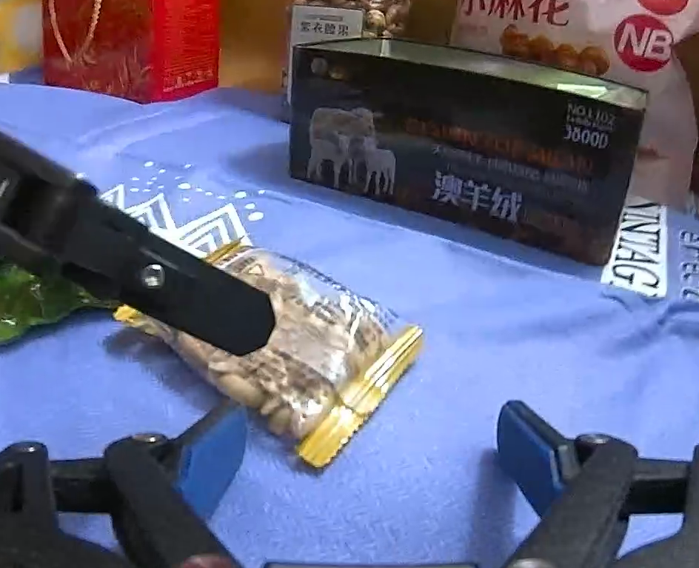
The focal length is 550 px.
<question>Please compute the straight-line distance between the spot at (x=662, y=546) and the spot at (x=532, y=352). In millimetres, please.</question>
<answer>148 mm.</answer>
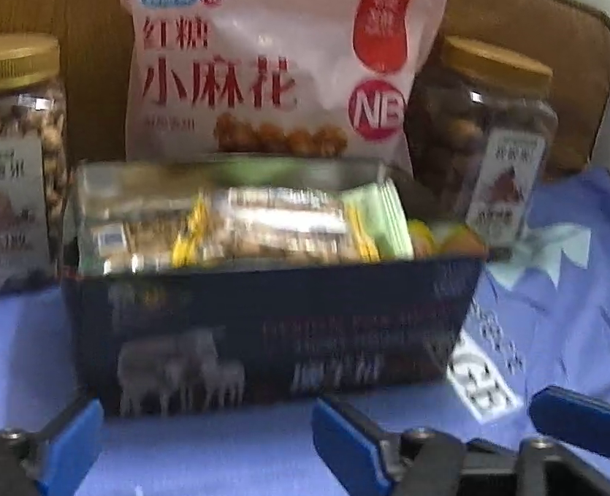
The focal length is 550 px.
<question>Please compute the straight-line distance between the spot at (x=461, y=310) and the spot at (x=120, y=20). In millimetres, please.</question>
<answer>290 mm.</answer>
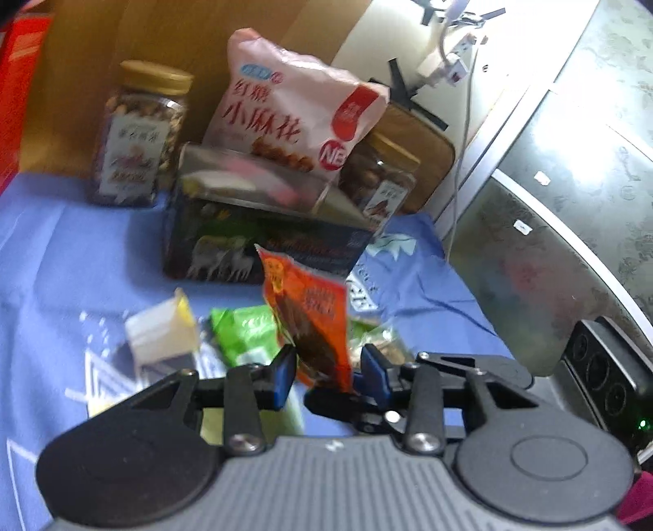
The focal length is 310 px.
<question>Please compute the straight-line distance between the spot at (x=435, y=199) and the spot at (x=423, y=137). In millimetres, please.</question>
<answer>202 mm.</answer>
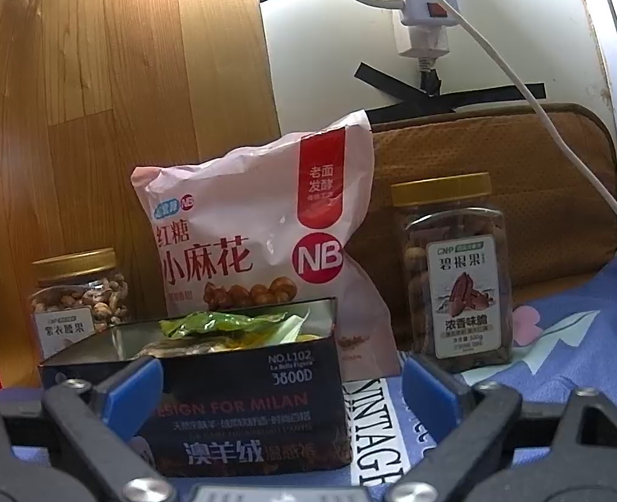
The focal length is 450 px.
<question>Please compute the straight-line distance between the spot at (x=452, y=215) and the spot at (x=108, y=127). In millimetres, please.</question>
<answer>367 mm.</answer>
